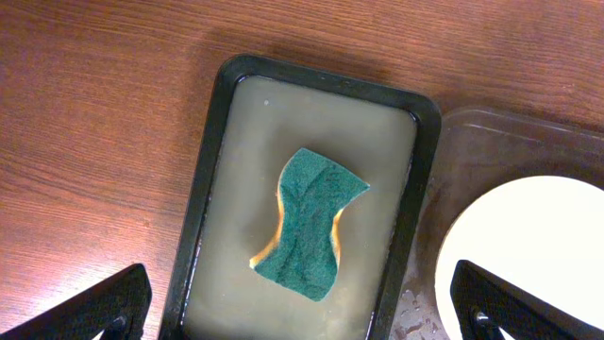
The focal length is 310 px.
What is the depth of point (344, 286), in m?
0.287
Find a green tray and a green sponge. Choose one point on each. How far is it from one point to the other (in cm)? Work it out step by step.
Green tray: pixel (203, 170), depth ≈ 27.2 cm
Green sponge: pixel (311, 222), depth ≈ 26.0 cm
Difference across the image ≈ 10.5 cm
Depth difference = 27.2 - 26.0 = 1.2 cm
Total distance = sqrt(difference across the image^2 + depth difference^2) = sqrt(10.5^2 + 1.2^2) = 10.6 cm
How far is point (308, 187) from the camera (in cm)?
26.0
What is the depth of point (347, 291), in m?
0.287
